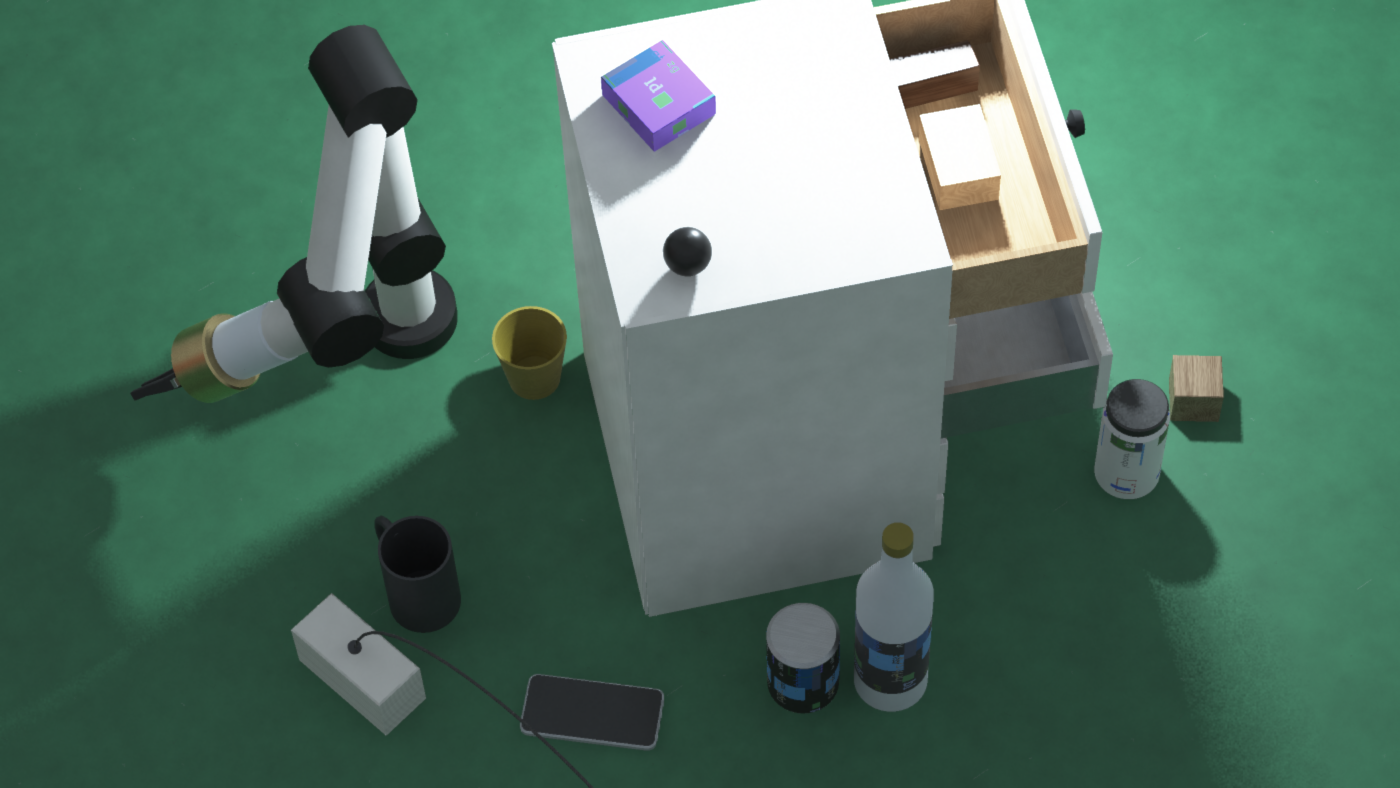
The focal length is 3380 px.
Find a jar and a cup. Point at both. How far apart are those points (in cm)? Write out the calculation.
Jar: pixel (1132, 439), depth ≈ 348.0 cm
Cup: pixel (531, 350), depth ≈ 368.6 cm
Gap in the image plane ≈ 63.6 cm
Depth gap = 368.6 − 348.0 = 20.6 cm
Distance = √(gap in the image plane² + depth gap²) = √(63.6² + 20.6²) = 66.9 cm
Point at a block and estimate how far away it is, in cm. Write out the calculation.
Location: (936, 74)
Opposite edges: (897, 84), (978, 63)
Span in pixels = √((978 − 897)² + (84 − 63)²) = 84 px
True span ≈ 8.2 cm
Depth = focal length × true span ÷ span in pixels = 3380 × 8.2 ÷ 84 = 330.0 cm
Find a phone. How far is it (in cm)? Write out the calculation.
Location: (593, 712)
Opposite edges: (524, 703), (660, 720)
Span in pixels = √((660 − 524)² + (720 − 703)²) = 137 px
True span ≈ 14.1 cm
Depth = focal length × true span ÷ span in pixels = 3380 × 14.1 ÷ 137 = 347.9 cm
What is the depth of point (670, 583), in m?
3.48
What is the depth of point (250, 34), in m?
3.94
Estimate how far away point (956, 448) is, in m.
3.62
